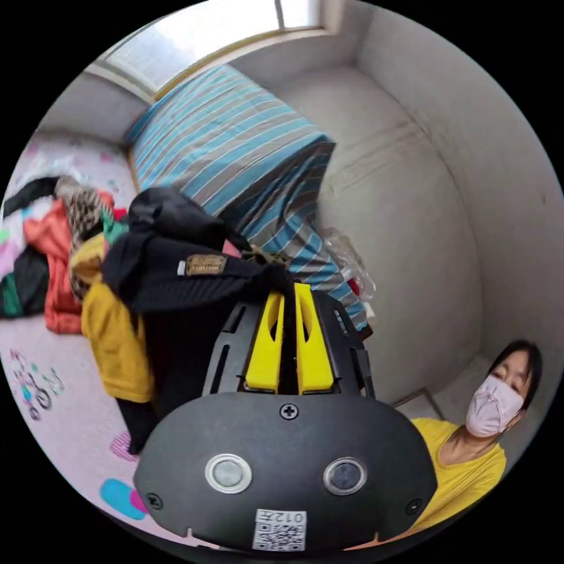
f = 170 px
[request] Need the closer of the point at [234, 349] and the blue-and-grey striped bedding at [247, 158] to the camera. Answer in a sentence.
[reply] That would be the point at [234, 349].
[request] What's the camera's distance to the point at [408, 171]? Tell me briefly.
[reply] Looks like 913 millimeters.
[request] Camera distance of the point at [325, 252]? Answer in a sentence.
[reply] It's roughly 807 millimeters from the lens.
